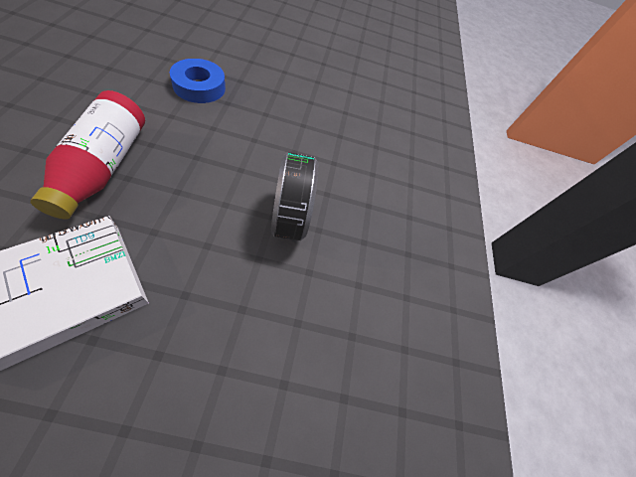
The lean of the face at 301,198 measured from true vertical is 53°.
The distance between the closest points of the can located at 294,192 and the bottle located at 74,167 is 6.5 in.
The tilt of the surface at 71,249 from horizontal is 0°.
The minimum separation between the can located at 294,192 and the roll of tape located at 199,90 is 6.7 in.
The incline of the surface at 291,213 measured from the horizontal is 57°.
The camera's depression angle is 58°.
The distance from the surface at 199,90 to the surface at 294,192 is 9.4 in.
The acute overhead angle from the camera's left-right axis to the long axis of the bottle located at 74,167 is 83°.
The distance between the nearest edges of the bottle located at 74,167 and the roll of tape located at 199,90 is 2.9 in.
